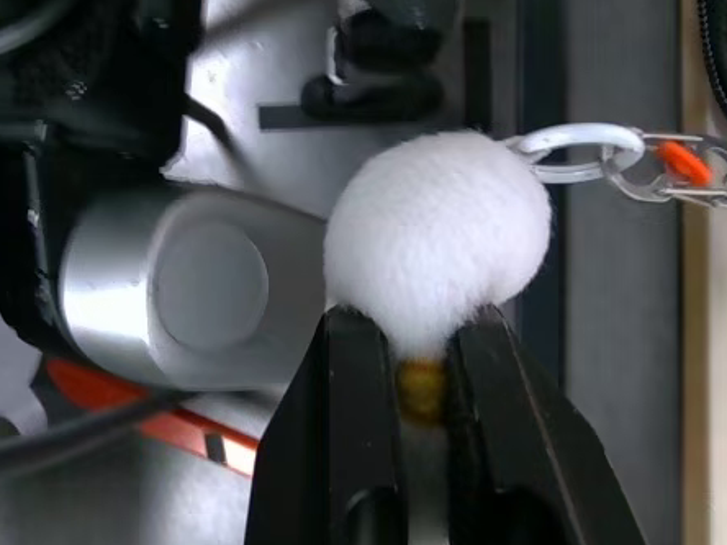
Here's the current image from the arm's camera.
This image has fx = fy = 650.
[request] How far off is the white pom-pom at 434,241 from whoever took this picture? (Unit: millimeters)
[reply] 80 mm
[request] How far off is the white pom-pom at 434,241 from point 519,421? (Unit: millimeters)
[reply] 24 mm
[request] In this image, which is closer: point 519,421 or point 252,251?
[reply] Point 519,421
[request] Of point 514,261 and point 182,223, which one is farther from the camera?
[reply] Point 182,223
